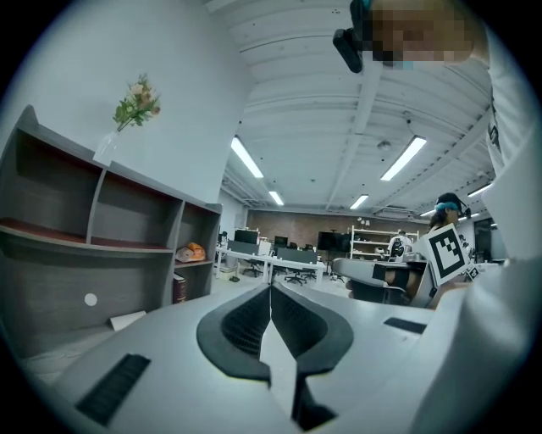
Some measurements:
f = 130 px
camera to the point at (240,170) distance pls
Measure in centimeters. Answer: approximately 350.6cm
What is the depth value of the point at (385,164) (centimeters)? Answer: approximately 213.1cm
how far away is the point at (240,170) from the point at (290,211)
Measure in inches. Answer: approximately 110.0in
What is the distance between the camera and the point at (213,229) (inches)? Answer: approximately 28.2in
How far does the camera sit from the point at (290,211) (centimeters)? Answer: approximately 545.6cm
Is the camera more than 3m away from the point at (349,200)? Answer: yes
